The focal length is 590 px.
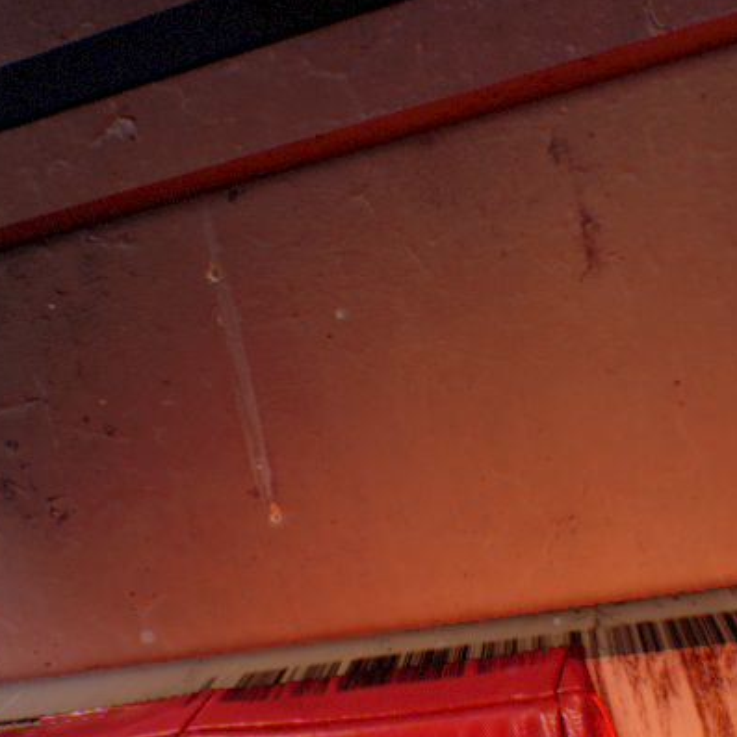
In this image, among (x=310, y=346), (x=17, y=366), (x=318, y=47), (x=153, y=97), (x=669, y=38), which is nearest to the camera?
(x=669, y=38)

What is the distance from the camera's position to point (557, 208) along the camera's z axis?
177 centimetres

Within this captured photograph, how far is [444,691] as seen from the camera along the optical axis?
1731 mm

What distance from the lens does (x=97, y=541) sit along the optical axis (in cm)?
244

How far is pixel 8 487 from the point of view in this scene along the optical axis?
8.25 feet

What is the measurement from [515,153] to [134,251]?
1349 mm

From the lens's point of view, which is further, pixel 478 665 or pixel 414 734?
pixel 478 665

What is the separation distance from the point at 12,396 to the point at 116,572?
2.53 ft

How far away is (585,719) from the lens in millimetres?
1470

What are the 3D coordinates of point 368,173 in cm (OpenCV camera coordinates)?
(1, -63, 192)

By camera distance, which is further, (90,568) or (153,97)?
(90,568)

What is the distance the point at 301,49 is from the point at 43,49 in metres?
0.78

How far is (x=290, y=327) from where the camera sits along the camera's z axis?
2.08 m

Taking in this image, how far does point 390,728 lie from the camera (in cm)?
166

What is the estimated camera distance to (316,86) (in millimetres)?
1637

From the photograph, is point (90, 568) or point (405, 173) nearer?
point (405, 173)

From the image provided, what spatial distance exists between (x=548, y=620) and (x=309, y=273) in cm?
140

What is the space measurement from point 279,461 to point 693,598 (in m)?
1.45

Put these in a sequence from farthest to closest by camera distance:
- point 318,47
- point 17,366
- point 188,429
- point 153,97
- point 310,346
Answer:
1. point 17,366
2. point 188,429
3. point 310,346
4. point 153,97
5. point 318,47

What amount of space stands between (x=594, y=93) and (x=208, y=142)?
1.14m

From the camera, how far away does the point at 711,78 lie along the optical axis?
1586 mm

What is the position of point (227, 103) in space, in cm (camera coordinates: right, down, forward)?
(-38, -75, 172)

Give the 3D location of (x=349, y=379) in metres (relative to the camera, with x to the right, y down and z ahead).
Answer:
(-0.05, 0.04, 2.05)
